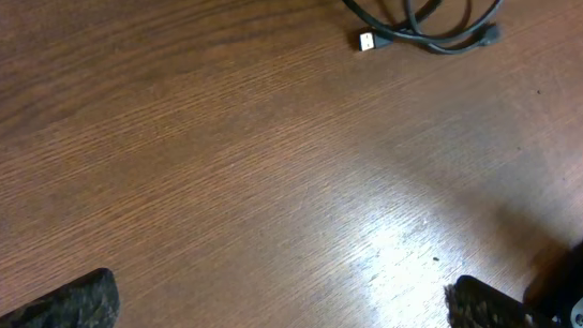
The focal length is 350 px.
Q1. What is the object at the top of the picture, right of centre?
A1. It is a black cable with connectors on its ends.

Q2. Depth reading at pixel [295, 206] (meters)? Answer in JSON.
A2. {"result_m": 0.243}

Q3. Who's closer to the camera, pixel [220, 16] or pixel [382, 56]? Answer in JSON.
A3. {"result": "pixel [220, 16]"}

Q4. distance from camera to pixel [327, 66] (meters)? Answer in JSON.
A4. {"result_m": 0.257}

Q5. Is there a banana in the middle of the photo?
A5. No, there isn't.

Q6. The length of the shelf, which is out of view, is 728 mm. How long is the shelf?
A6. 728 mm.

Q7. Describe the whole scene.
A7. A brown wood-grain surface fills most of the view, with a bright patch of reflected light towards the lower right. A looped black cable lies near the top, and dark gripper fingertips poke in at the bottom corners. Part of another black shape shows at the right edge.

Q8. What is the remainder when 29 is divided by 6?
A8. The remainder is 5.

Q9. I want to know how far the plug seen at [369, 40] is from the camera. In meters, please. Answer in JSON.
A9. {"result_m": 0.264}

